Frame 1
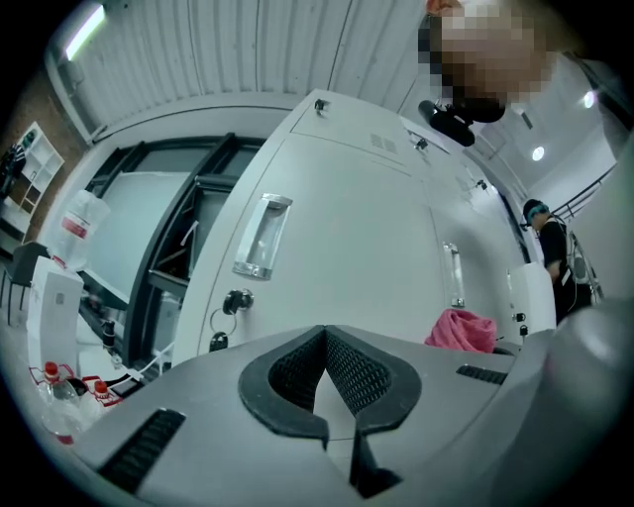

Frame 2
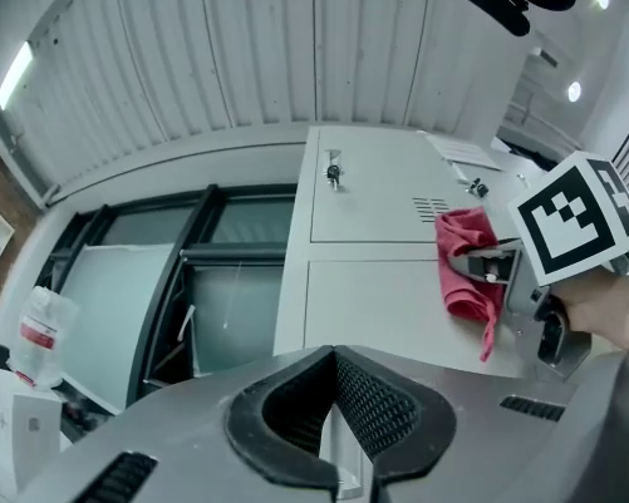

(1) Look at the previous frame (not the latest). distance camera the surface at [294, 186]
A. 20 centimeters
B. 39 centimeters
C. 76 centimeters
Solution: A
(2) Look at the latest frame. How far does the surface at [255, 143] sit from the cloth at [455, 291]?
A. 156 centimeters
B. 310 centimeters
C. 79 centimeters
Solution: A
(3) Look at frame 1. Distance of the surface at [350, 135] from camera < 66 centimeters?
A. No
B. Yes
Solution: B
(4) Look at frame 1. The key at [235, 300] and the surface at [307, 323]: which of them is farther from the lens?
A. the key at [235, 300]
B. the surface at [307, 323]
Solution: B
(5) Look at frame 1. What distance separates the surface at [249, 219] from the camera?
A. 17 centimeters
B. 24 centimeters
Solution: A
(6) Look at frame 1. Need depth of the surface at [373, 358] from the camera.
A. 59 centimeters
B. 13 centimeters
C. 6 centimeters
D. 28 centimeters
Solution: C
